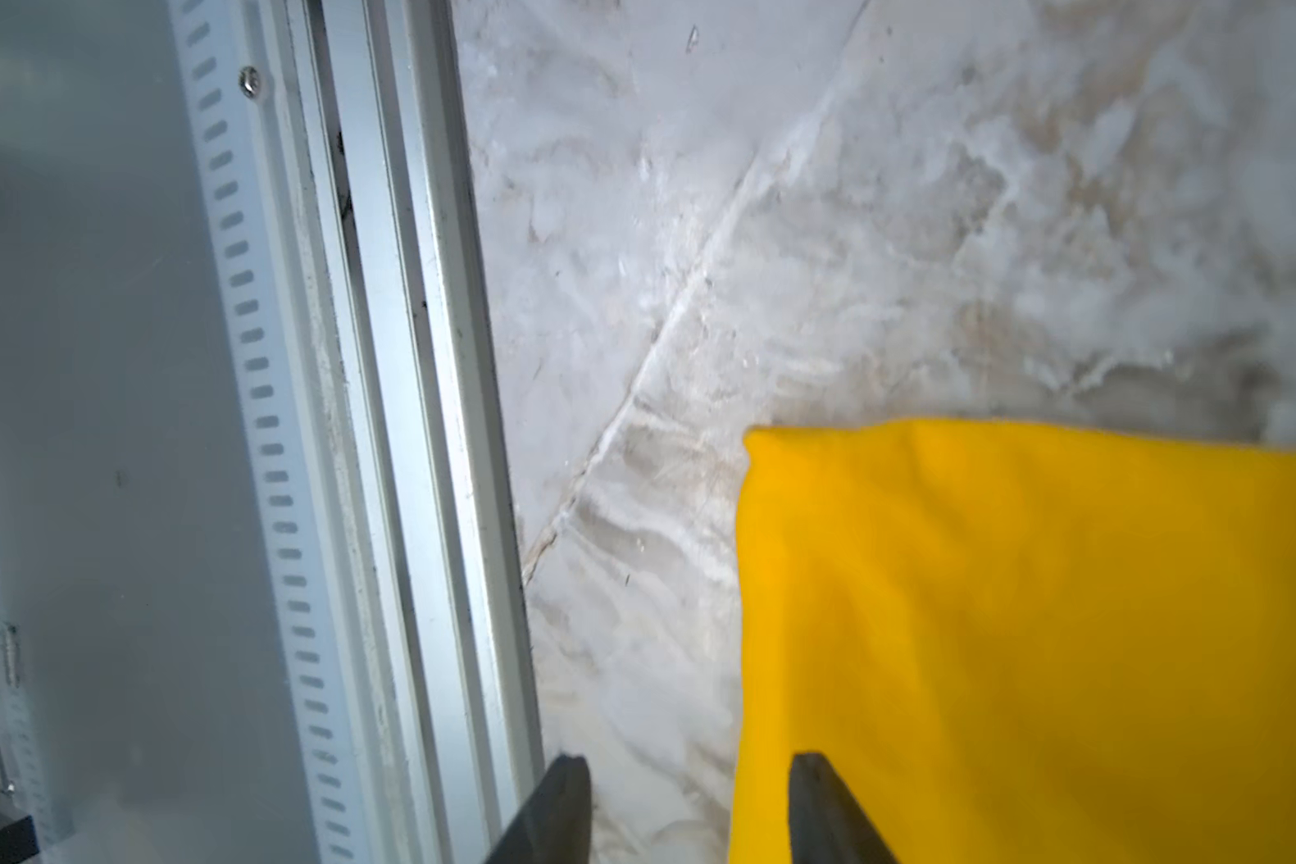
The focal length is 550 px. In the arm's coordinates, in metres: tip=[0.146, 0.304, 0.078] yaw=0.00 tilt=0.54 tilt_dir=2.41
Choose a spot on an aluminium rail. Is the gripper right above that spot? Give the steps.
Aluminium rail: pixel (393, 408)
Going straight down, the gripper lands at: (781, 650)
Offset right in the picture: about -0.151 m
Offset up in the picture: about 0.058 m
Picture right, in the arm's axes = (cos(yaw), sin(yaw)) = (cos(0.00), sin(0.00)) = (1.000, 0.000)
Picture up, in the arm's axes = (-sin(yaw), cos(yaw)) = (0.000, 1.000)
Move = offset right * picture right + offset up * picture up = -0.151 * (1.000, 0.000) + 0.058 * (0.000, 1.000) = (-0.151, 0.058) m
Target = tip + move = (0.146, 0.304) + (-0.151, 0.058) = (-0.005, 0.362) m
Length of the move = sqrt((-0.151)^2 + 0.058^2) = 0.162 m
Lined up (within 0.02 m)? 0.162 >= 0.02, so no
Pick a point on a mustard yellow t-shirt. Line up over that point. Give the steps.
Mustard yellow t-shirt: pixel (1111, 662)
Going straight down, the gripper lands at: (781, 650)
Offset right in the picture: about 0.071 m
Offset up in the picture: about 0.011 m (as if seen from straight overhead; perspective puts the point's pixel below the landing spot)
Picture right, in the arm's axes = (cos(yaw), sin(yaw)) = (cos(0.00), sin(0.00)) = (1.000, 0.000)
Picture up, in the arm's axes = (-sin(yaw), cos(yaw)) = (0.000, 1.000)
Move = offset right * picture right + offset up * picture up = 0.071 * (1.000, 0.000) + 0.011 * (0.000, 1.000) = (0.071, 0.011) m
Target = tip + move = (0.146, 0.304) + (0.071, 0.011) = (0.217, 0.315) m
Length of the move = sqrt(0.071^2 + 0.011^2) = 0.072 m
Lined up before the move (within 0.02 m)? 0.072 >= 0.02, so no
